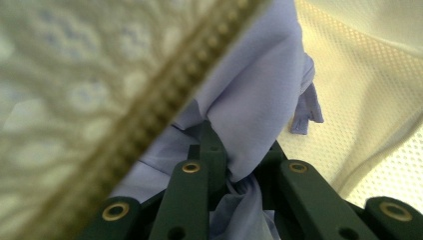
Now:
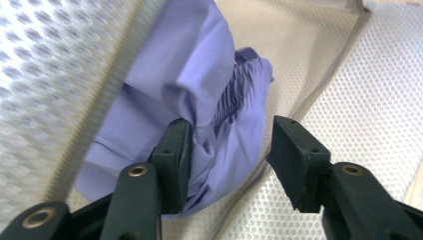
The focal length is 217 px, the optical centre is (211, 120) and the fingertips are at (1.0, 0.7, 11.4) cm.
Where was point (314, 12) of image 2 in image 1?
[373, 50]
